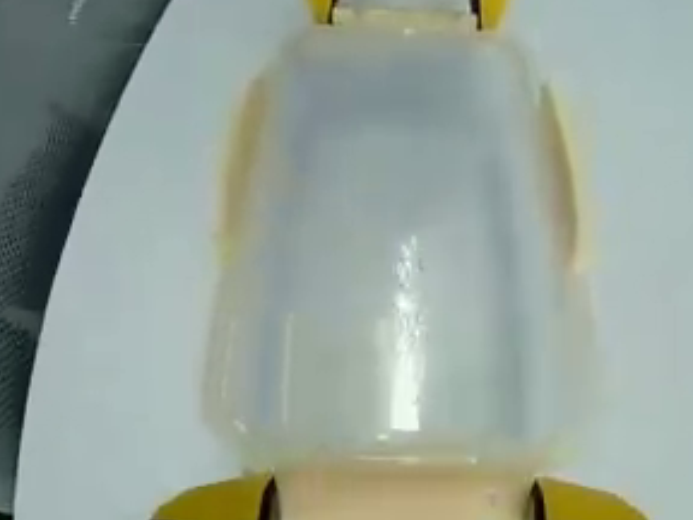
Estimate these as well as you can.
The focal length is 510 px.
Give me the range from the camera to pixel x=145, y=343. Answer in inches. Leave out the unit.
8.5

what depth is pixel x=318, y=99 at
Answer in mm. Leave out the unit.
230

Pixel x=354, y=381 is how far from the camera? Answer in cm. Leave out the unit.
17.8

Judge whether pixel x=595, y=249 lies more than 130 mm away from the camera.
yes

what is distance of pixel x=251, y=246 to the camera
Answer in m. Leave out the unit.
0.207

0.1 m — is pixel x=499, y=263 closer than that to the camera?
no

